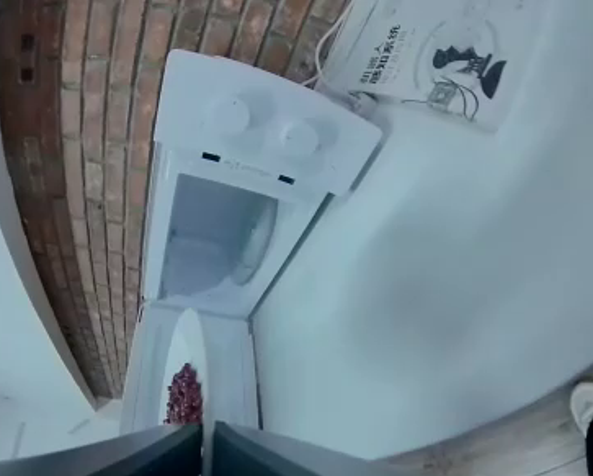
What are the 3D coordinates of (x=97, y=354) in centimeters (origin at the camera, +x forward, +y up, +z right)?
(96.0, -61.1, -108.5)

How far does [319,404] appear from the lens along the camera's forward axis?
0.277m

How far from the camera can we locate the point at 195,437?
7.1 centimetres

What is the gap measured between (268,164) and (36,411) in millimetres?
2681

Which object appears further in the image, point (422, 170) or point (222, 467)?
point (422, 170)

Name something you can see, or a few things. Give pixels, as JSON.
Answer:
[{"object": "plate", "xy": [195, 354]}]

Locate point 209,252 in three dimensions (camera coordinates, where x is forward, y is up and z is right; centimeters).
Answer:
(65.3, -3.4, -23.3)

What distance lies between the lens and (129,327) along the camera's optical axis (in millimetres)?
892

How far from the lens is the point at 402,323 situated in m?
0.230

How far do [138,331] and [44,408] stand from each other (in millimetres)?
2290

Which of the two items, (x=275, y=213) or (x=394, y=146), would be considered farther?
(x=275, y=213)

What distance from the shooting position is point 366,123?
0.951ft

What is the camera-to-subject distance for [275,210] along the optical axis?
1.449ft

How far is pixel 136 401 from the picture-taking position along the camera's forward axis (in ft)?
0.907

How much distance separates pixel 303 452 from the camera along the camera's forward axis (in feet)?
0.210

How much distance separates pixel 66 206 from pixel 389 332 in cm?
80.2

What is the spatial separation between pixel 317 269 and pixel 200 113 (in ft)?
0.844

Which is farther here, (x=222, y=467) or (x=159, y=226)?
(x=159, y=226)
